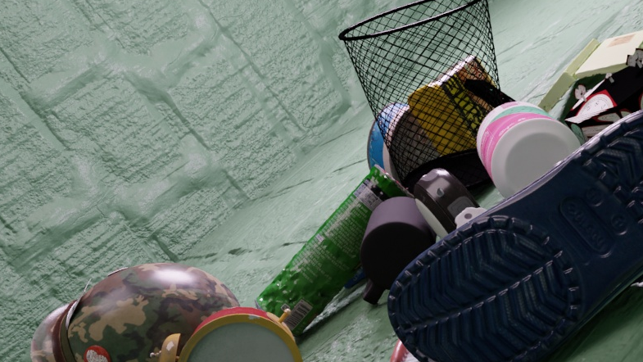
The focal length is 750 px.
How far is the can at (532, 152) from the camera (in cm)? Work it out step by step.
Opposite edges: (492, 181), (567, 126)
Physical size parallel to the image plane ≈ 9.7 cm
Apparent size = √((567 − 492)² + (181 − 126)²) = 93 px
Depth = focal length × physical size ÷ apparent size = 750 × 9.7 ÷ 93 = 78.2 cm
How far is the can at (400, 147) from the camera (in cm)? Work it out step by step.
Opposite edges: (378, 114), (419, 177)
Physical size parallel to the image plane ≈ 11.2 cm
Apparent size = √((419 − 378)² + (177 − 114)²) = 75 px
Depth = focal length × physical size ÷ apparent size = 750 × 11.2 ÷ 75 = 112.0 cm
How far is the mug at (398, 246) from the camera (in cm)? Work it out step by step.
Opposite edges: (431, 228), (363, 299)
Physical size parallel to the image plane ≈ 10.7 cm
Apparent size = √((431 − 363)² + (299 − 228)²) = 98 px
Depth = focal length × physical size ÷ apparent size = 750 × 10.7 ÷ 98 = 81.9 cm
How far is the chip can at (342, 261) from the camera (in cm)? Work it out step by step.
Opposite edges: (395, 180), (274, 315)
Physical size parallel to the image plane ≈ 21.6 cm
Apparent size = √((395 − 274)² + (315 − 180)²) = 181 px
Depth = focal length × physical size ÷ apparent size = 750 × 21.6 ÷ 181 = 89.5 cm
